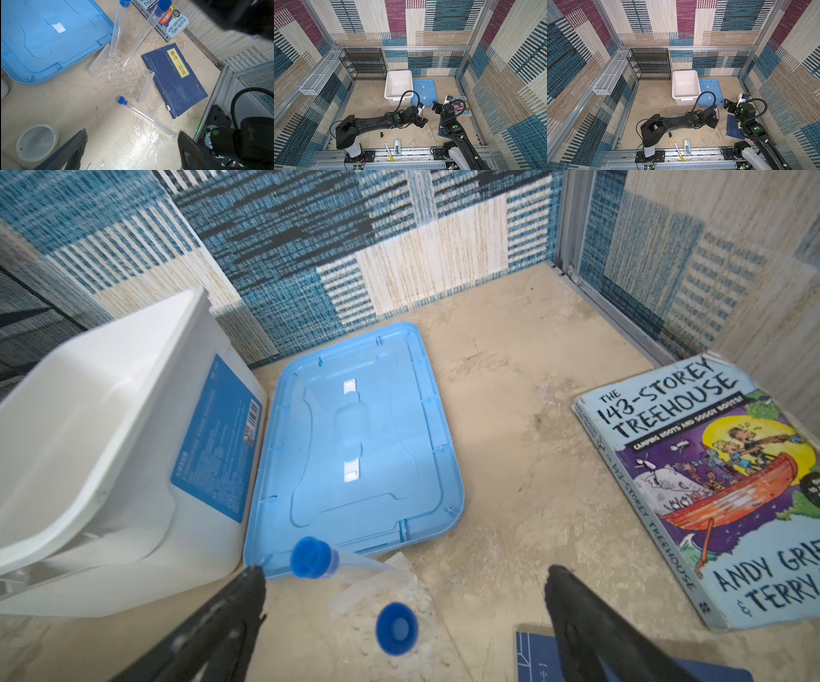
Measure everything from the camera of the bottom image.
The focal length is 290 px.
Prompt: left or right for the blue barcode label at column 212, row 440
Response: left

Prompt: How far forward must the end effector still travel before its fingertips draw level with the blue barcode label at column 212, row 440? [mm] Leave out the unit.
Response: 222

